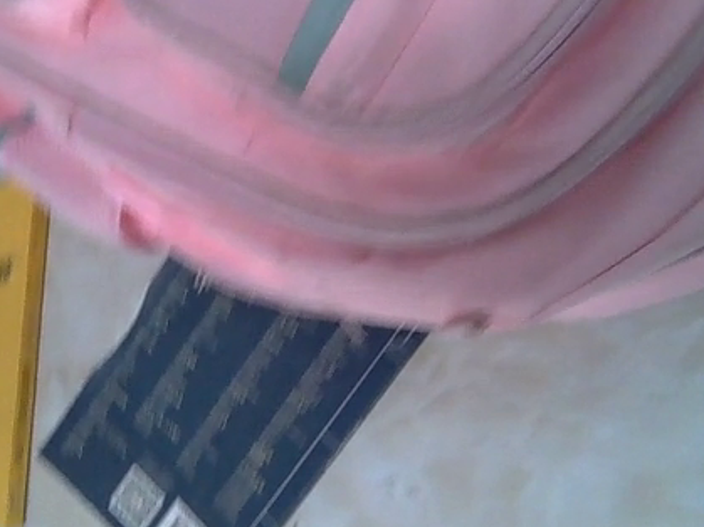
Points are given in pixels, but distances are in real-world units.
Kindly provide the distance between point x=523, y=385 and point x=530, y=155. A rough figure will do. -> Roughly 4 inches.
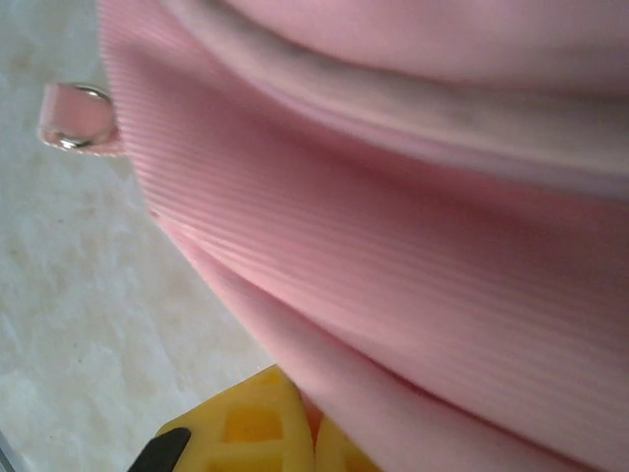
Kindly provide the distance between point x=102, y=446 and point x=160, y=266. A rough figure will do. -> Roughly 4 inches.
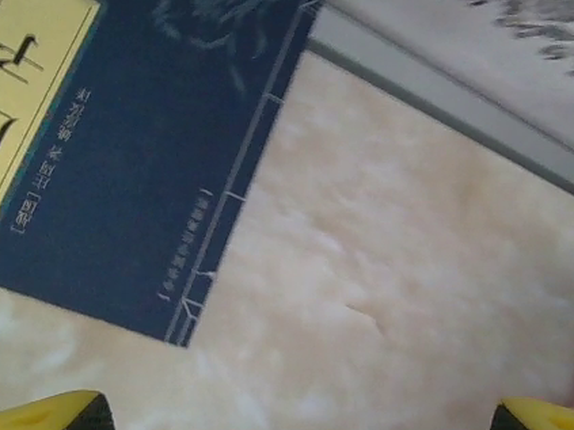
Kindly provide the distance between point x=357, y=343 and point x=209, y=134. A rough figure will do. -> Roughly 5 inches.
